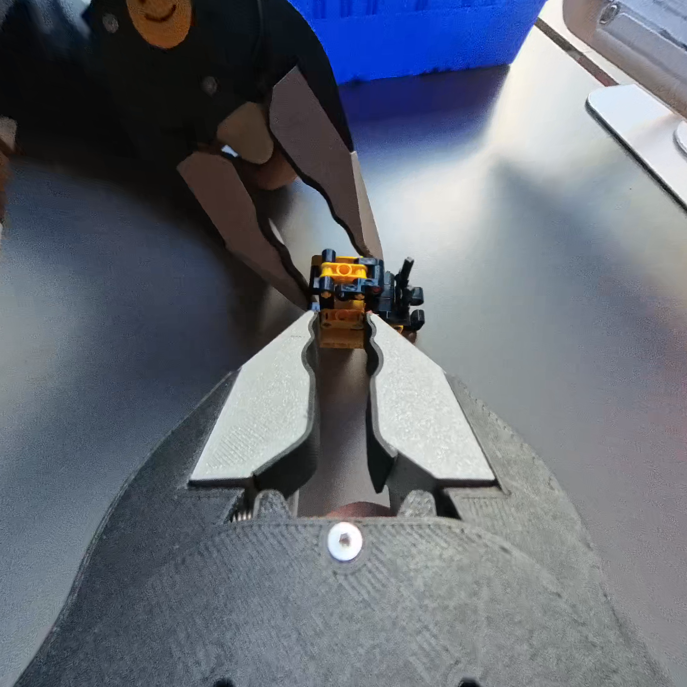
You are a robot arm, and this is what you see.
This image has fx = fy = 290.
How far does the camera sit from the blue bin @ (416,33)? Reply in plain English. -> Estimated at 273 mm.
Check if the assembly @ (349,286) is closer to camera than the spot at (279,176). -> Yes
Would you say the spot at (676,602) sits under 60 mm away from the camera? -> No
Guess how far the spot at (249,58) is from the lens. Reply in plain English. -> It's about 122 mm away.
